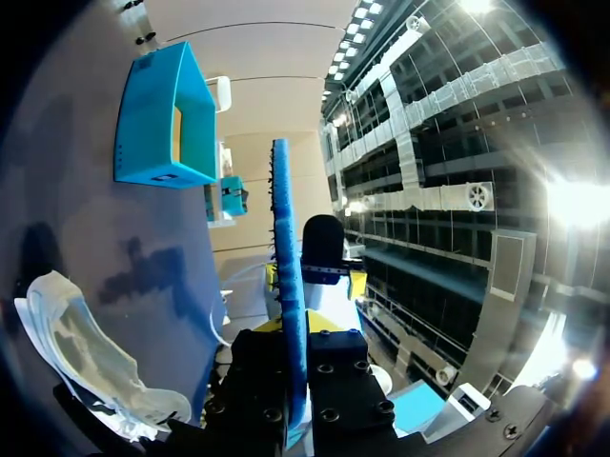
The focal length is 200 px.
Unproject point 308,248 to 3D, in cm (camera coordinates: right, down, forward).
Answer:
(0.8, 2.4, 32.4)

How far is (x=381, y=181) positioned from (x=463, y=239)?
2739 millimetres

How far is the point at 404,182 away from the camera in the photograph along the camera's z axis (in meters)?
4.14

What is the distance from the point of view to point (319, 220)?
1.059 ft

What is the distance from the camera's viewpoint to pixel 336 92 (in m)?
5.51

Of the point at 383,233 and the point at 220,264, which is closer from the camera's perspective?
the point at 220,264

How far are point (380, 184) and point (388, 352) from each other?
5.29 m

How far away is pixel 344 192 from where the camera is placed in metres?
6.89

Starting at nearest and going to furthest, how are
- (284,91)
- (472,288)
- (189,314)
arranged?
(189,314) → (284,91) → (472,288)

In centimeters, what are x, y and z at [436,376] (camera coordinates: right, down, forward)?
(328.8, 354.8, 320.4)

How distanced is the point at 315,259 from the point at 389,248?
586.9 cm

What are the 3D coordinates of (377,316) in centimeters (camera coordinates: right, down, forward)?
(243.1, 271.0, 585.4)

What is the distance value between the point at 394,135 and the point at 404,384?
7035 mm

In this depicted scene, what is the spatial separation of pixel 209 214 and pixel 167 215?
49.44 inches

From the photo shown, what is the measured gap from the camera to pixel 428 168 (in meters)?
3.68

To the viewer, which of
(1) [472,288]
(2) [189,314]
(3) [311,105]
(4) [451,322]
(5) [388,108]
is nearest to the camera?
(2) [189,314]

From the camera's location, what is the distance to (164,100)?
237mm

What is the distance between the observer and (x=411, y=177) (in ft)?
12.81

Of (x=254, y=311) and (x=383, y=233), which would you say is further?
(x=383, y=233)

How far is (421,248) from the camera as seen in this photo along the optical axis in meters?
4.37

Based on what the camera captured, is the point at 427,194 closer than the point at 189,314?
No

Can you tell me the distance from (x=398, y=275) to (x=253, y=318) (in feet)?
14.56

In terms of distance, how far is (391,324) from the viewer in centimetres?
517.5
